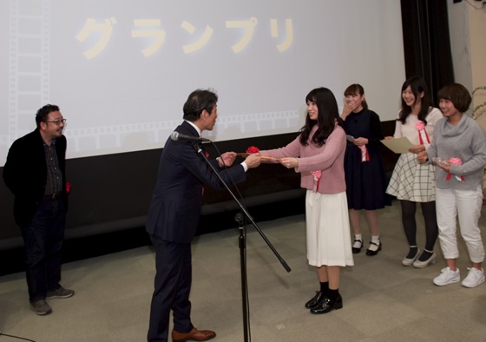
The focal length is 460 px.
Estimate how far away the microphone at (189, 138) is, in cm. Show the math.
Edge pixels: (171, 133), (210, 142)
Physical size parallel to the image plane ≈ 17.4 cm
Size in pixels = √((210 - 171)² + (142 - 133)²) = 40 px
Depth = focal length × physical size / size in pixels = 460 × 17.4 / 40 = 200.1 cm
